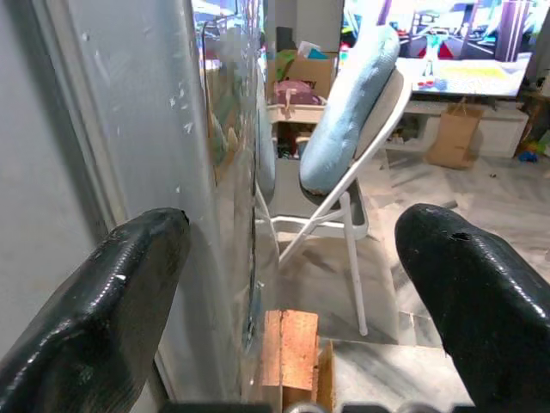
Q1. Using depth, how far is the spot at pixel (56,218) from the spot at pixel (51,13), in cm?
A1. 5.3cm

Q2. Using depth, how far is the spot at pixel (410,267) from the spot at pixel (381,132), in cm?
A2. 71.8cm

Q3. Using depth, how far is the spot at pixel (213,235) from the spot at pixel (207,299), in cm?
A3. 2.7cm

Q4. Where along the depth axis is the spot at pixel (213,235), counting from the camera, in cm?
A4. 11.0cm

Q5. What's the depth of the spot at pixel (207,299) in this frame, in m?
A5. 0.122m

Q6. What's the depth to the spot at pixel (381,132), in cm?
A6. 76.3cm

